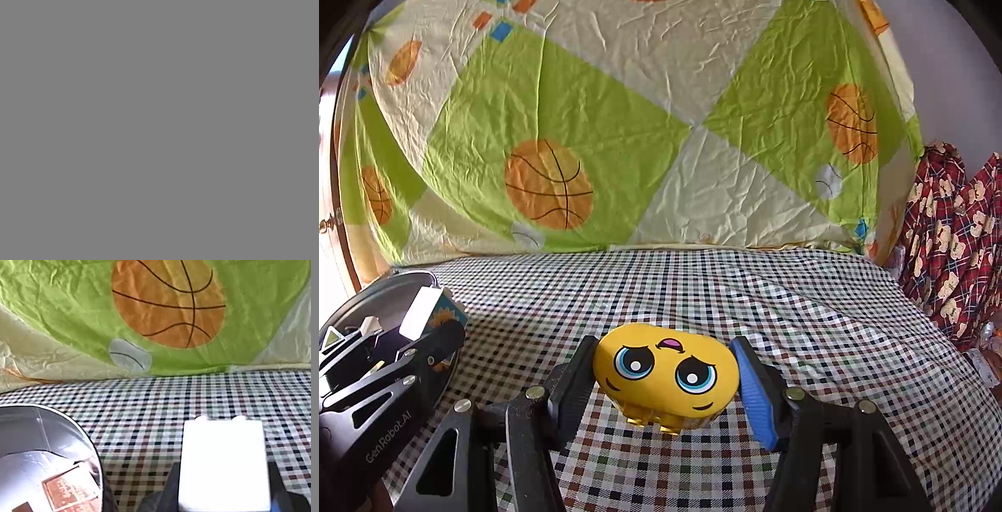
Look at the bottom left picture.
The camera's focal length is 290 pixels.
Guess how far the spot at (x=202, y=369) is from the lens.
442 mm

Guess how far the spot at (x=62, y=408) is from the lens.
392 mm

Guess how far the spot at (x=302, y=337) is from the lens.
396 mm

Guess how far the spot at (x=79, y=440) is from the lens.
229 mm

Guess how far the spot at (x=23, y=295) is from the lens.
389 mm

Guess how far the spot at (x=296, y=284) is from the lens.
358 mm

